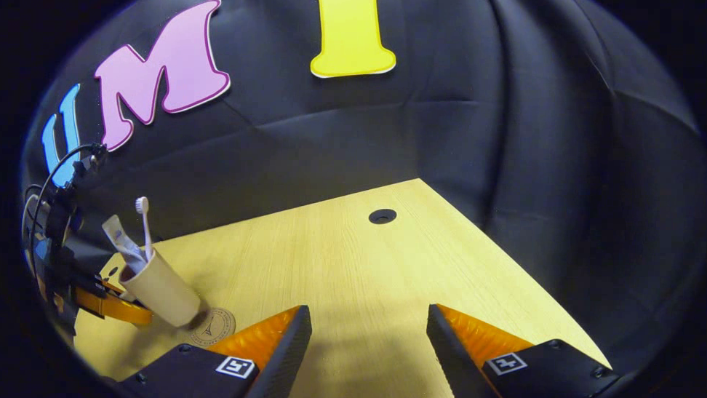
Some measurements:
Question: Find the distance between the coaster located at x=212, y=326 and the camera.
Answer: 23.8 centimeters

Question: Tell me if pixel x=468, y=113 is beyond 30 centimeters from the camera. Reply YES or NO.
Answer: YES

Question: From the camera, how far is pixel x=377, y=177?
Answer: 57.0 centimeters

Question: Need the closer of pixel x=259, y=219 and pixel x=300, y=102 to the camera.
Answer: pixel x=300, y=102

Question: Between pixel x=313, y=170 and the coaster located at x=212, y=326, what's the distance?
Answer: 40.7 centimeters

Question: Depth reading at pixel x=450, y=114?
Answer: 49.7 centimeters

